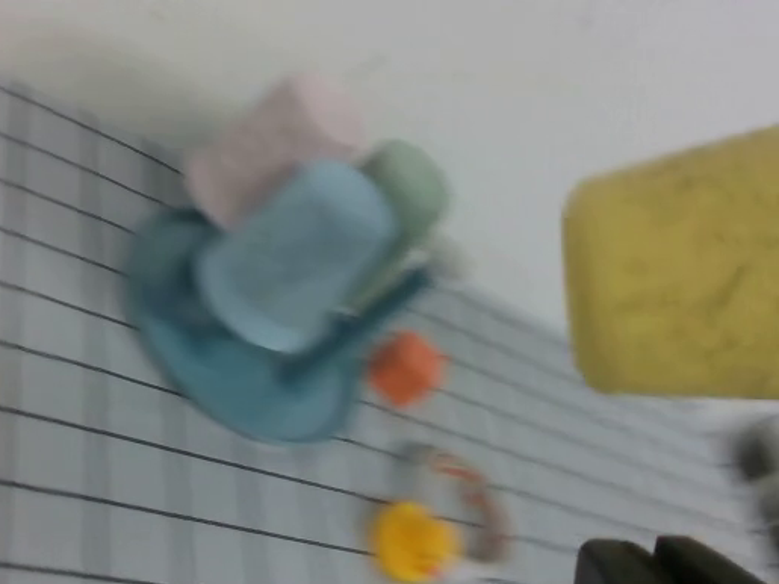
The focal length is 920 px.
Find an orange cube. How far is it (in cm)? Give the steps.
Position in the image: (407, 363)
Endpoints: (383, 346), (429, 392)
Size in the image = √((429 - 383)² + (392 - 346)²) = 65 px
Real size ≈ 4.3 cm
Depth = focal length · real size / size in the image = 920 · 4.3 / 65 = 60.9 cm
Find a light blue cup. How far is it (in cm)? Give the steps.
Position in the image: (276, 276)
Endpoints: (226, 325), (379, 192)
Size in the image = √((379 - 226)² + (325 - 192)²) = 203 px
Real size ≈ 10.1 cm
Depth = focal length · real size / size in the image = 920 · 10.1 / 203 = 45.8 cm
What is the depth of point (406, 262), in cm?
51.9
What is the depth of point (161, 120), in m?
0.644
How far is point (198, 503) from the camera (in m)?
0.453
